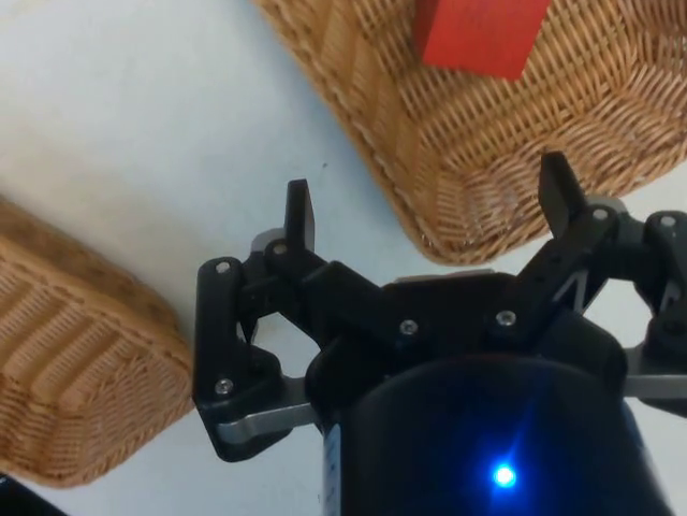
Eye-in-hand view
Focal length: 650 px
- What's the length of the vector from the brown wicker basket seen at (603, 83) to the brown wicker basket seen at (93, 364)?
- 41.3 centimeters.
